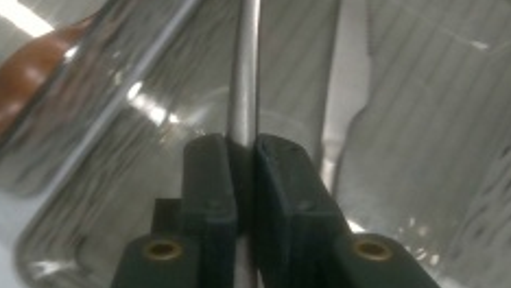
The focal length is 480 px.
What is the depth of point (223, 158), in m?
0.090
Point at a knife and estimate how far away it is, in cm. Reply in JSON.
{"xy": [350, 62], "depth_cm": 24.4}
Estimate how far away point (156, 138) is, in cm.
22.8
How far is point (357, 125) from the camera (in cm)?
23.7
